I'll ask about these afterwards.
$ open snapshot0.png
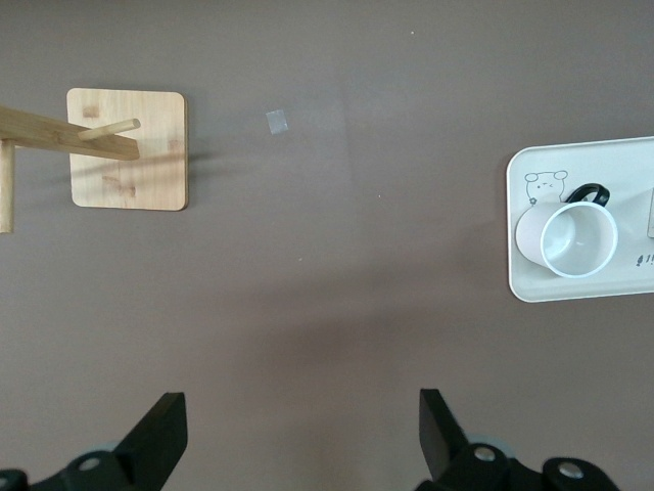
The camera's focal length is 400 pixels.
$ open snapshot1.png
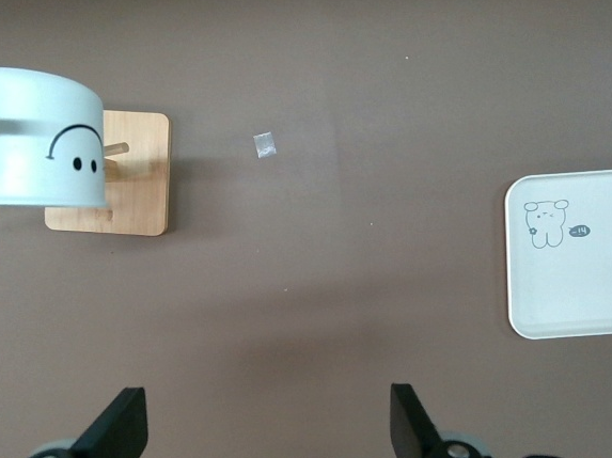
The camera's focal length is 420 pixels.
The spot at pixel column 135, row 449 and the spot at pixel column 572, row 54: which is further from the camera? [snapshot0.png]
The spot at pixel column 572, row 54
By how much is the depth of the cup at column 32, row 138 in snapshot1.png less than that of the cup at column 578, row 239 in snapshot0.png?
291 mm
